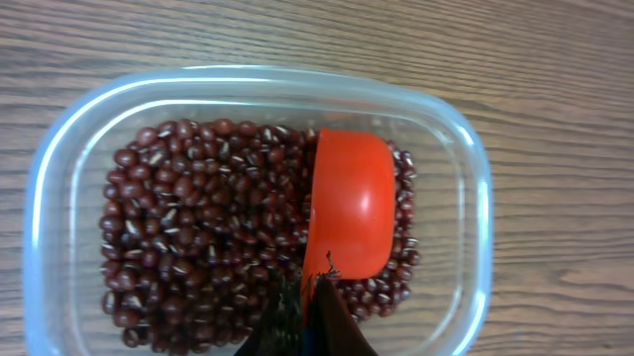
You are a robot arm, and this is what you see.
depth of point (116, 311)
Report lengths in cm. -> About 11.2 centimetres
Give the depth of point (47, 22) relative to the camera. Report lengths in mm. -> About 149 millimetres
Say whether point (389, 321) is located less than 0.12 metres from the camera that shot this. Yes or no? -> No
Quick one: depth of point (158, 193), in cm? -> About 11.9 centimetres
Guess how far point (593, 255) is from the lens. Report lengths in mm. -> About 246 millimetres
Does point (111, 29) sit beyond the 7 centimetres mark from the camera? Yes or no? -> Yes
